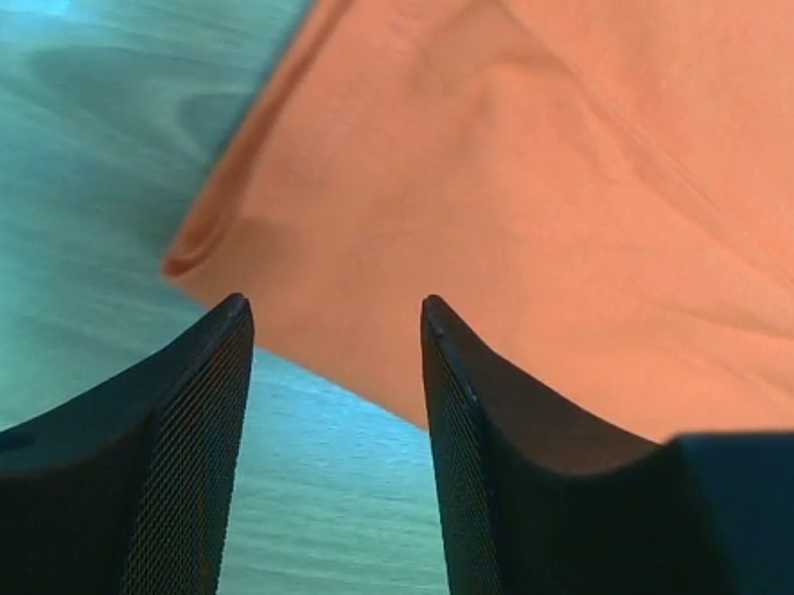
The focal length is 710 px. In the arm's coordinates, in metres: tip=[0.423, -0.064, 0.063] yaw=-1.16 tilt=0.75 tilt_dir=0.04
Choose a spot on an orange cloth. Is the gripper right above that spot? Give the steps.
Orange cloth: pixel (599, 97)
Going straight down, the gripper lands at: (285, 264)
Gap right in the image ≈ 0.098 m
Gap up in the image ≈ 0.044 m
Image right, in the arm's axes = (cos(yaw), sin(yaw)) = (cos(-1.16), sin(-1.16)) = (0.399, -0.917)
Image up, in the arm's axes = (-sin(yaw), cos(yaw)) = (0.917, 0.399)
Move = gap right · image right + gap up · image up = 0.098 · (0.399, -0.917) + 0.044 · (0.917, 0.399) = (0.079, -0.072) m
Goal = tip + move = (0.423, -0.064) + (0.079, -0.072) = (0.502, -0.136) m
Distance to move = √(0.079² + (-0.072)²) = 0.107 m
Lined up (within 0.02 m)? 0.107 ≥ 0.02, so no
